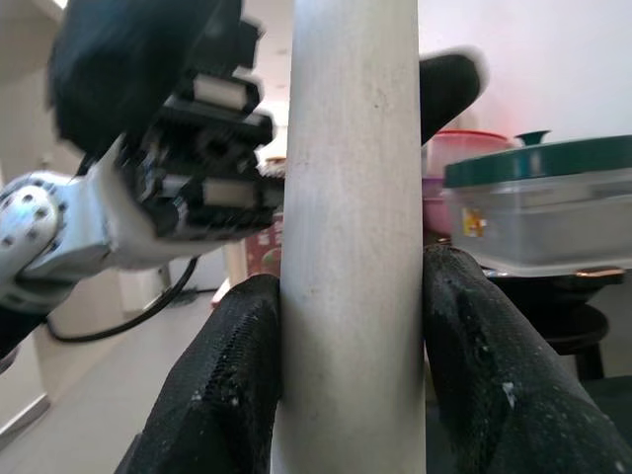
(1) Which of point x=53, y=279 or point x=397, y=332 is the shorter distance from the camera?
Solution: point x=397, y=332
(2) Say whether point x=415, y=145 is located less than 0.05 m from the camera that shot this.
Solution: Nope
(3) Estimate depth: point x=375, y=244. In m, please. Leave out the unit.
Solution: 0.082
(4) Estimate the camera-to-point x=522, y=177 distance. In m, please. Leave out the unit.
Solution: 0.554
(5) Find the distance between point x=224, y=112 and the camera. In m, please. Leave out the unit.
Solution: 0.151
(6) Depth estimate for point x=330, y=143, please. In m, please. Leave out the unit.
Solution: 0.085
